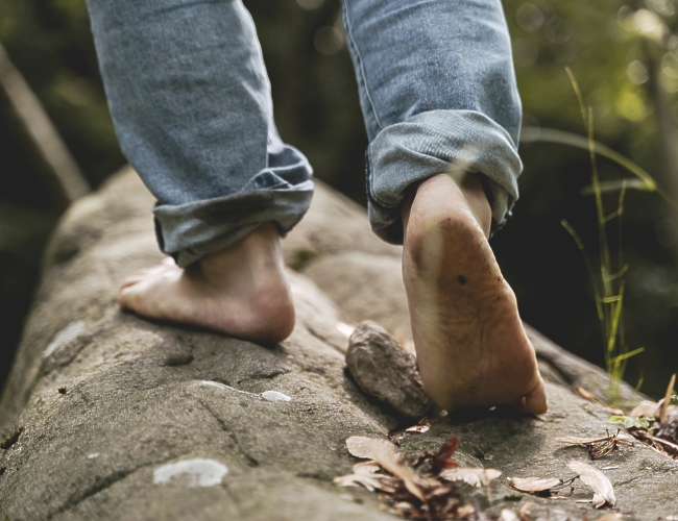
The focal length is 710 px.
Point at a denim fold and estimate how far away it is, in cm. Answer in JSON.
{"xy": [437, 156], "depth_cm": 60.0}
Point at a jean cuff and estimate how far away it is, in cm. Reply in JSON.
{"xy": [226, 219], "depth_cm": 70.1}
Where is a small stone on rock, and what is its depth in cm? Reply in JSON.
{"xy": [386, 370], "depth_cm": 68.4}
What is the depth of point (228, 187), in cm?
71.0
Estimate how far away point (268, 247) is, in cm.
73.7
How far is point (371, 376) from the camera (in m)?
0.68
